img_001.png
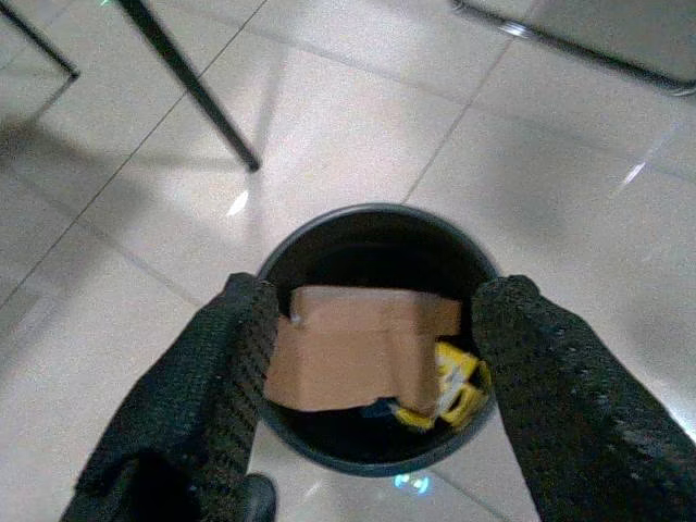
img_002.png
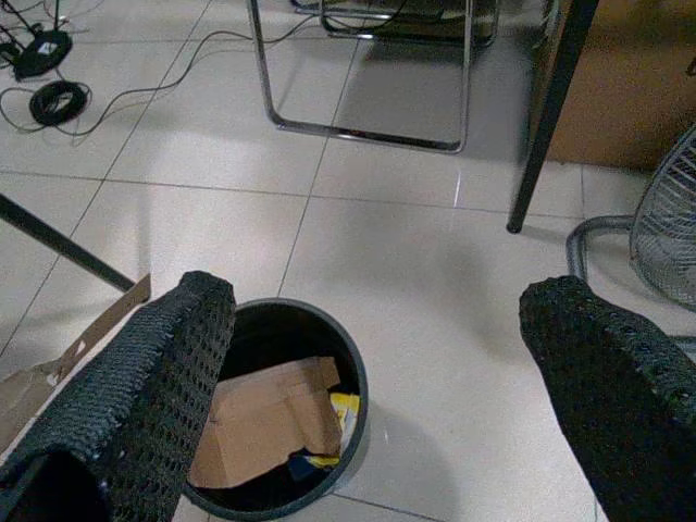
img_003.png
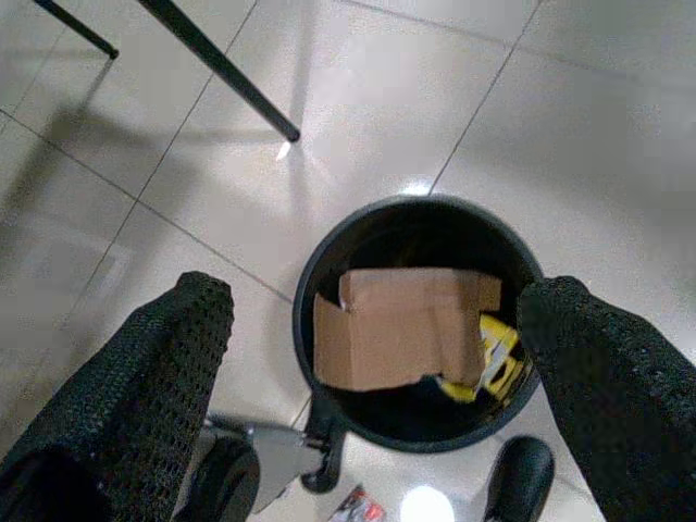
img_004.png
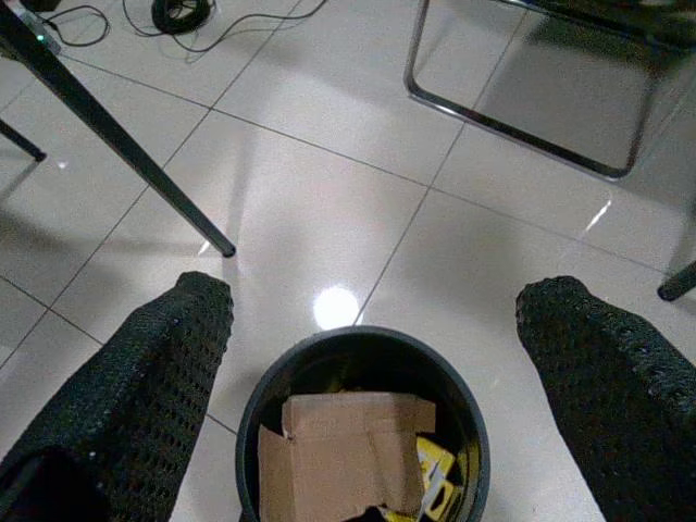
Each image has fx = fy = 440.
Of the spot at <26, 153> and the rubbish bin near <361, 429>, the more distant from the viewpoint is the spot at <26, 153>.
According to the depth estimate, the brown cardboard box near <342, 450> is 527 mm from the camera.
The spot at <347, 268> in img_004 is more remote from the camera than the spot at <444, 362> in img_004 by 351 mm.
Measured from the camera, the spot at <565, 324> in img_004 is 83 mm away.
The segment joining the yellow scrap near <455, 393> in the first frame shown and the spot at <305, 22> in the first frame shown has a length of 826 mm.
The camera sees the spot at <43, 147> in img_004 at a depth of 1041 mm.
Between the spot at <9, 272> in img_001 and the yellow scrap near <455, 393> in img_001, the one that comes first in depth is the yellow scrap near <455, 393> in img_001.
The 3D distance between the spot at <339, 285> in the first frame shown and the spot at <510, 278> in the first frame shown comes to 447 mm.
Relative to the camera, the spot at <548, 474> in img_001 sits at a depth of 72 mm.
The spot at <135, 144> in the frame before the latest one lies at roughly 965 mm from the camera.
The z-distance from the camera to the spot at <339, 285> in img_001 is 539 mm.
